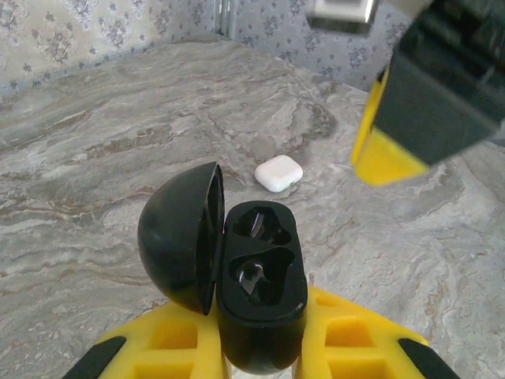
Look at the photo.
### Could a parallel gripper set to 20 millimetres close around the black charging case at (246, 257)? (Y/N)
N.

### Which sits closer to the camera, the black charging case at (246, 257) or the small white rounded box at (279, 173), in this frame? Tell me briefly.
Should be the black charging case.

